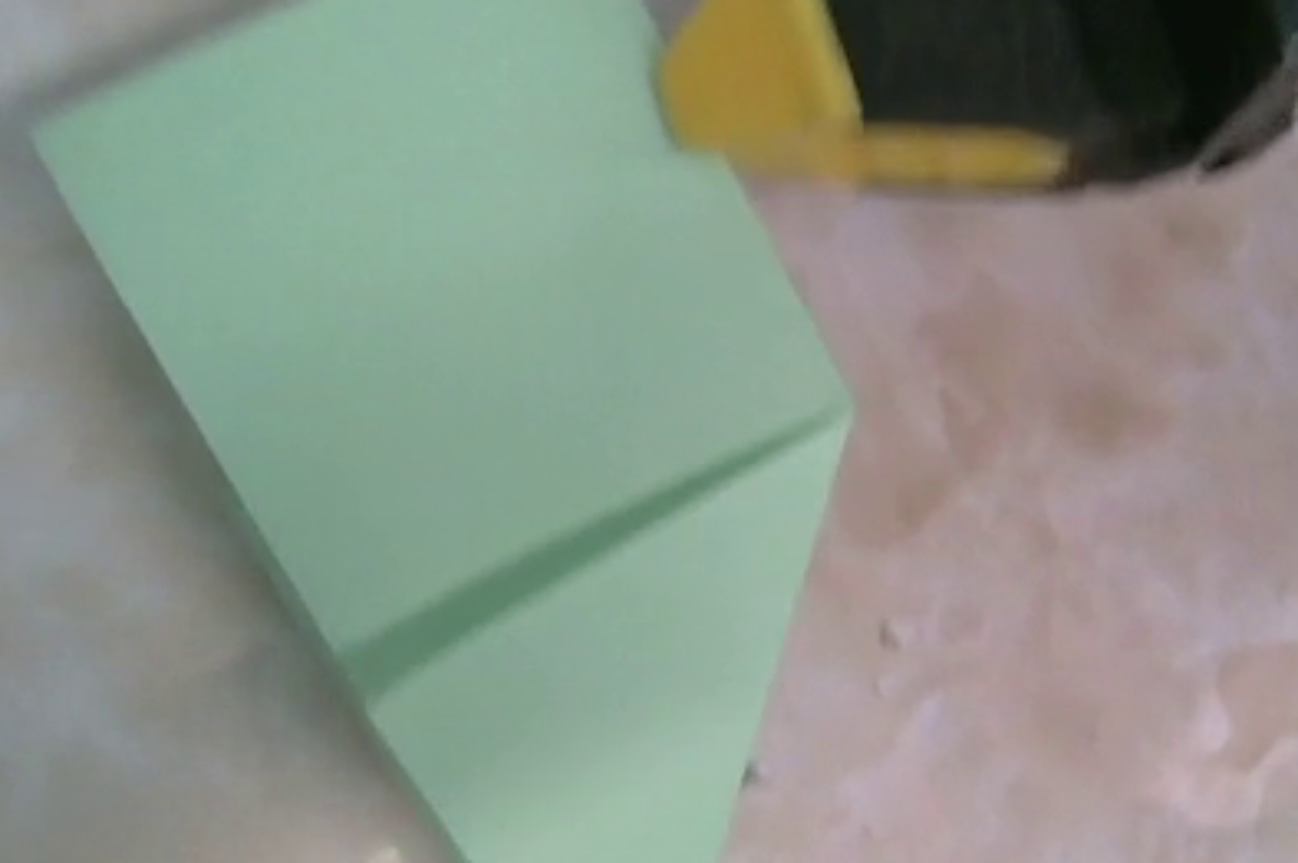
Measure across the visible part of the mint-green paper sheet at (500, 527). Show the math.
Physical size ≈ 8.9 cm
Endpoints: (315, 628), (821, 352)
Size in the image = √((821 − 315)² + (628 − 352)²) = 576 px
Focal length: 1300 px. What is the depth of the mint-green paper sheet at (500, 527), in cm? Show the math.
Distance from the camera = focal length × physical size ÷ size in the image = 1300 × 8.9 ÷ 576 = 20.1 cm
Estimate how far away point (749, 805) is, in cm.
25.5
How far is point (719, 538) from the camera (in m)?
0.208
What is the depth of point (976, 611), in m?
0.290
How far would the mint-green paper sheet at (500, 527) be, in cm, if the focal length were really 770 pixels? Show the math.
Distance from the camera = focal length × physical size ÷ size in the image = 770 × 8.9 ÷ 576 = 11.9 cm
